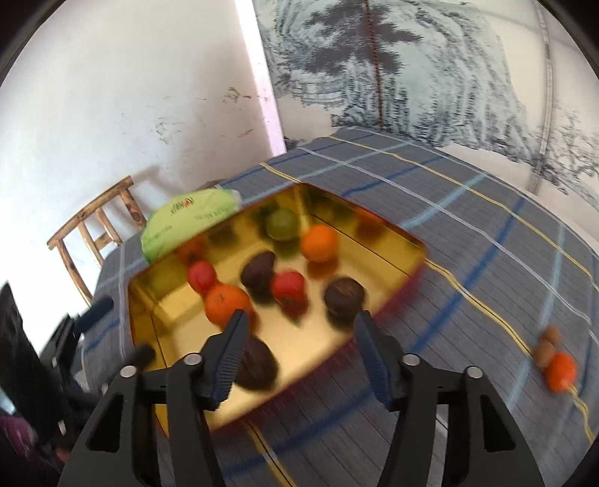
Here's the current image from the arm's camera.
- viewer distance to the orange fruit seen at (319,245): 21.8 centimetres
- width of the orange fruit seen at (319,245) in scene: 3.7 centimetres
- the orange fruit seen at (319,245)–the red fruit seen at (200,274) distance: 11.9 centimetres
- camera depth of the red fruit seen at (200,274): 21.2 centimetres
